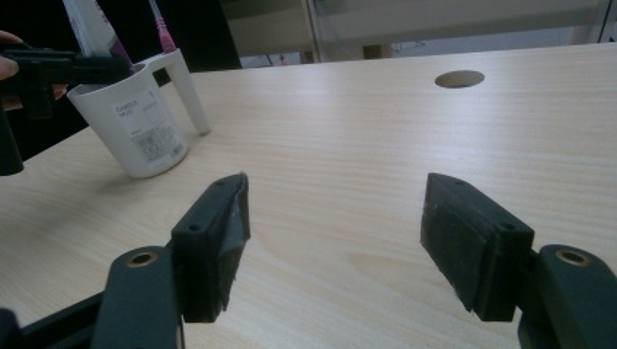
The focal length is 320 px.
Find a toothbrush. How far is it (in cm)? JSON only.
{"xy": [166, 39], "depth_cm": 32.8}
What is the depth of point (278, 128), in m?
0.350
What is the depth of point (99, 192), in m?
0.326
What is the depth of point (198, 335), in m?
0.170
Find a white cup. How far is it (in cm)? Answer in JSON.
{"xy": [122, 108], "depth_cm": 28.1}
